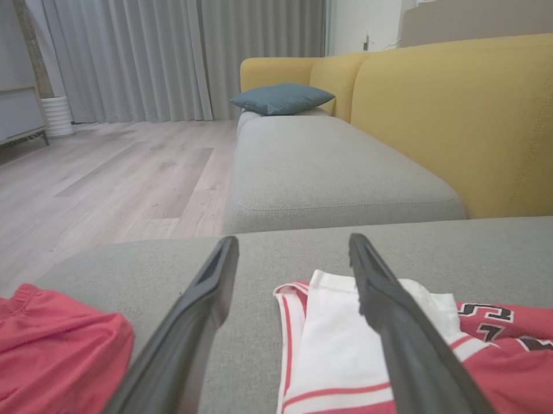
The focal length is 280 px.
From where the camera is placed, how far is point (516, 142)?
0.544 metres

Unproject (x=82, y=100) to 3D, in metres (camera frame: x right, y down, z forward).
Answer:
(-2.312, -1.267, 3.455)

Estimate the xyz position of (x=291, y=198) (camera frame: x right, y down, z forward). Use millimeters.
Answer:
(34, -19, 610)

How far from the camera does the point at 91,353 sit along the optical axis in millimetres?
215

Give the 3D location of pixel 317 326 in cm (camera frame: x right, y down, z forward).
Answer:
(3.5, 10.3, 23.4)

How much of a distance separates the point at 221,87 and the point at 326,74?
1.880m

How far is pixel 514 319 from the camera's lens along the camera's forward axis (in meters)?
0.214

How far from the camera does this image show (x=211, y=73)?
3.451 metres

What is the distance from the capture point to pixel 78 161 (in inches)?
82.82

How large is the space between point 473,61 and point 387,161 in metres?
0.317

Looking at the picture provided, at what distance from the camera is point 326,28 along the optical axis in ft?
10.498

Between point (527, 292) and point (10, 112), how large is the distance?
3.050m

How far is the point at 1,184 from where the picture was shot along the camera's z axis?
5.605 feet

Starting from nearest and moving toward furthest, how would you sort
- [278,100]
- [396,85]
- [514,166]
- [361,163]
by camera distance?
[514,166] → [361,163] → [396,85] → [278,100]

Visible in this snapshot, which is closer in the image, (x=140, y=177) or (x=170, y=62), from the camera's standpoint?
(x=140, y=177)

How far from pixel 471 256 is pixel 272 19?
3662mm

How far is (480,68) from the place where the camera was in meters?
0.644

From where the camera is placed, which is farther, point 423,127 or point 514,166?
point 423,127

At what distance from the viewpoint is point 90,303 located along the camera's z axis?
306 millimetres

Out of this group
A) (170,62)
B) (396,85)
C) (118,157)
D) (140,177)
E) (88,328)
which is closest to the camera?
(88,328)

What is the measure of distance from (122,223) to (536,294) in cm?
135.1

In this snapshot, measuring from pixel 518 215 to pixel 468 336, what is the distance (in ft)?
1.804
